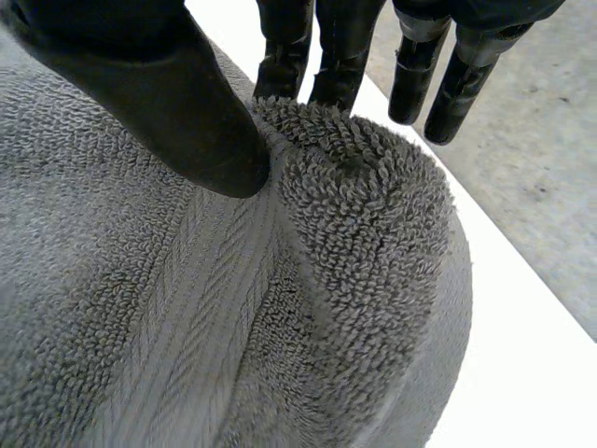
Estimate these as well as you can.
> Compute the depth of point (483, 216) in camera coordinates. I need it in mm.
535 millimetres, roughly.
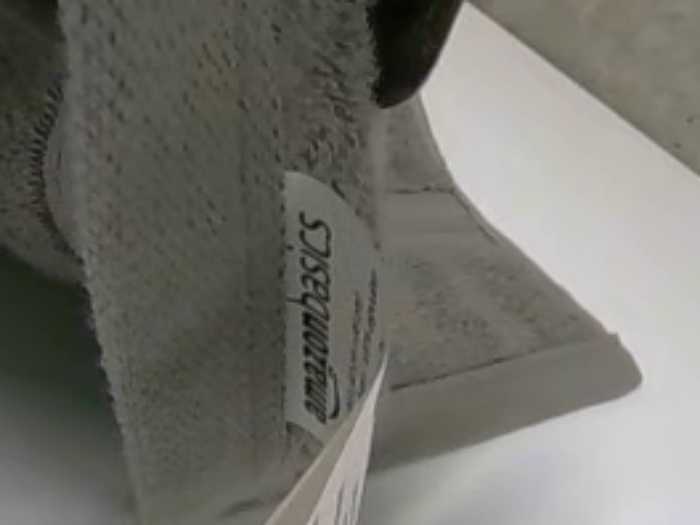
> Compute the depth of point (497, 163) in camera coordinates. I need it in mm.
534 millimetres, roughly.
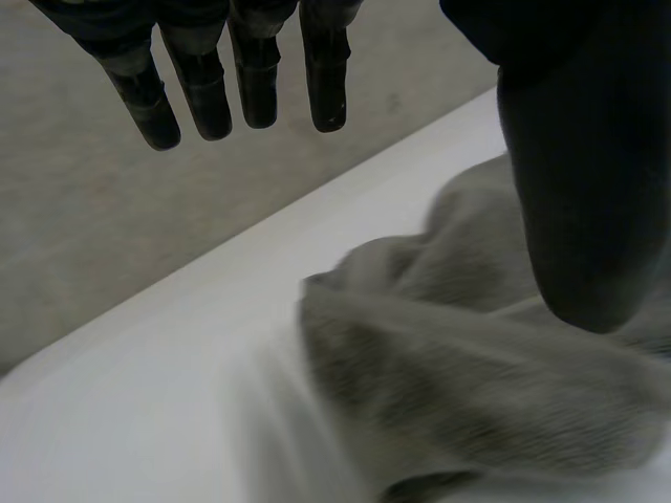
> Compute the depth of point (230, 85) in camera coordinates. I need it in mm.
644 millimetres, roughly.
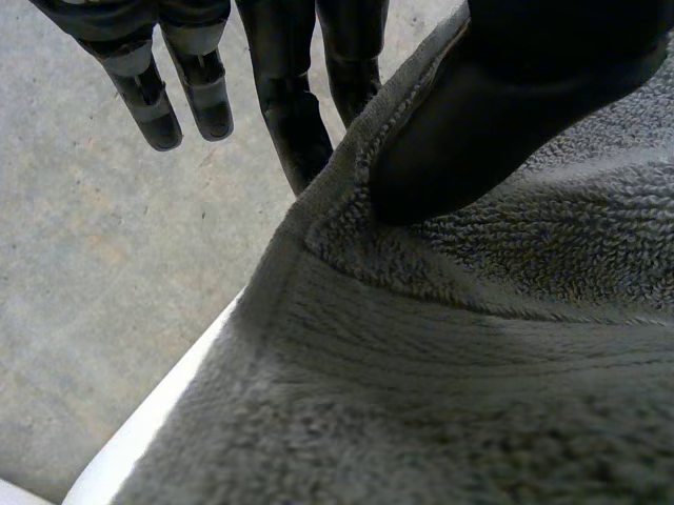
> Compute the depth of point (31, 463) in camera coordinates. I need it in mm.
464 millimetres, roughly.
